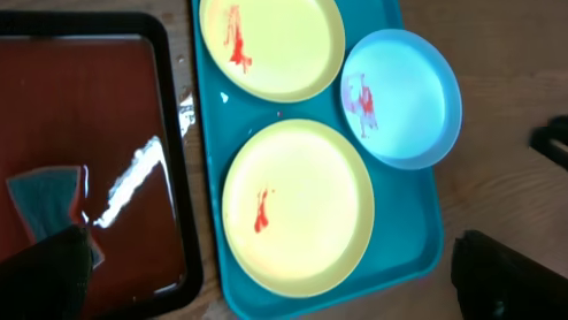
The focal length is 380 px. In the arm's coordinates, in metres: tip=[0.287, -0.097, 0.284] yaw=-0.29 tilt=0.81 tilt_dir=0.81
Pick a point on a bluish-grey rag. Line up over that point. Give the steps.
Bluish-grey rag: at (48, 198)
Spot straight below the gripper: (139, 217)
Gap right in the image ≈ -0.073 m
Gap up in the image ≈ 0.015 m
Image right, in the arm's axes = (cos(yaw), sin(yaw)) = (cos(-0.29), sin(-0.29)) = (0.958, -0.286)
Image up, in the arm's axes = (-sin(yaw), cos(yaw)) = (0.286, 0.958)
Move = gap right × image right + gap up × image up = -0.073 × (0.958, -0.286) + 0.015 × (0.286, 0.958) = (-0.066, 0.035) m
Target = tip + move = (0.287, -0.097) + (-0.066, 0.035) = (0.221, -0.062) m
Distance to move = √((-0.066)² + 0.035²) = 0.075 m
Lined up before moving (within 0.02 m)? 0.075 ≥ 0.02, so no
